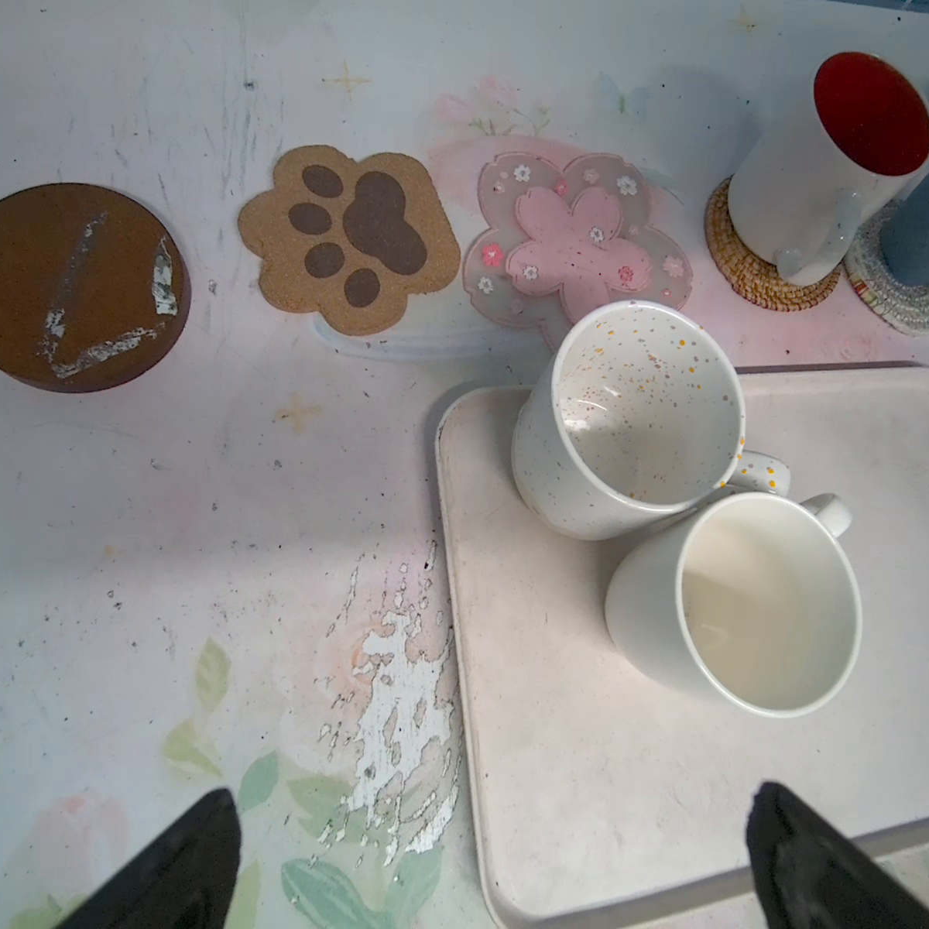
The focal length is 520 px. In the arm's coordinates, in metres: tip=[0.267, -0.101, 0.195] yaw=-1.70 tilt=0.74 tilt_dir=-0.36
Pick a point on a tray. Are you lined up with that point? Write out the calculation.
Tray: pixel (616, 772)
Going straight down, the gripper lands at: (422, 686)
Error right in the picture ≈ 0.104 m
Error up in the picture ≈ -0.042 m
Picture right, in the arm's axes = (cos(yaw), sin(yaw)) = (cos(-1.70), sin(-1.70)) = (-0.129, -0.992)
Picture up, in the arm's axes = (-sin(yaw), cos(yaw)) = (0.992, -0.129)
Move = error right × picture right + error up × picture up = 0.104 × (-0.129, -0.992) + (-0.042) × (0.992, -0.129) = (-0.055, -0.098) m
Target = tip + move = (0.267, -0.101) + (-0.055, -0.098) = (0.212, -0.199) m
Distance to move = √((-0.055)² + (-0.098)²) = 0.112 m
Lined up (within 0.02 m)? 0.112 ≥ 0.02, so no
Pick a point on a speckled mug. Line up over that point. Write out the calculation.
Speckled mug: pixel (627, 443)
Going straight down, the gripper lands at: (422, 686)
Error right in the picture ≈ 0.116 m
Error up in the picture ≈ 0.127 m
Picture right, in the arm's axes = (cos(yaw), sin(yaw)) = (cos(-1.70), sin(-1.70)) = (-0.129, -0.992)
Picture up, in the arm's axes = (-sin(yaw), cos(yaw)) = (0.992, -0.129)
Move = error right × picture right + error up × picture up = 0.116 × (-0.129, -0.992) + 0.127 × (0.992, -0.129) = (0.111, -0.131) m
Target = tip + move = (0.267, -0.101) + (0.111, -0.131) = (0.378, -0.232) m
Distance to move = √(0.111² + (-0.131)²) = 0.172 m
Lined up already (within 0.02 m)? 0.172 ≥ 0.02, so no
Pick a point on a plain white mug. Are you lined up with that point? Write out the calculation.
Plain white mug: pixel (833, 182)
Going straight down, the gripper lands at: (422, 686)
Error right in the picture ≈ 0.219 m
Error up in the picture ≈ 0.258 m
Picture right, in the arm's axes = (cos(yaw), sin(yaw)) = (cos(-1.70), sin(-1.70)) = (-0.129, -0.992)
Picture up, in the arm's axes = (-sin(yaw), cos(yaw)) = (0.992, -0.129)
Move = error right × picture right + error up × picture up = 0.219 × (-0.129, -0.992) + 0.258 × (0.992, -0.129) = (0.228, -0.251) m
Target = tip + move = (0.267, -0.101) + (0.228, -0.251) = (0.495, -0.352) m
Distance to move = √(0.228² + (-0.251)²) = 0.339 m
Lined up (within 0.02 m)? 0.339 ≥ 0.02, so no
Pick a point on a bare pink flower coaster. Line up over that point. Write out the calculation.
Bare pink flower coaster: pixel (570, 249)
Going straight down, the gripper lands at: (422, 686)
Error right in the picture ≈ 0.087 m
Error up in the picture ≈ 0.252 m
Picture right, in the arm's axes = (cos(yaw), sin(yaw)) = (cos(-1.70), sin(-1.70)) = (-0.129, -0.992)
Picture up, in the arm's axes = (-sin(yaw), cos(yaw)) = (0.992, -0.129)
Move = error right × picture right + error up × picture up = 0.087 × (-0.129, -0.992) + 0.252 × (0.992, -0.129) = (0.239, -0.119) m
Target = tip + move = (0.267, -0.101) + (0.239, -0.119) = (0.506, -0.220) m
Distance to move = √(0.239² + (-0.119)²) = 0.267 m
Lined up already (within 0.02 m)? 0.267 ≥ 0.02, so no
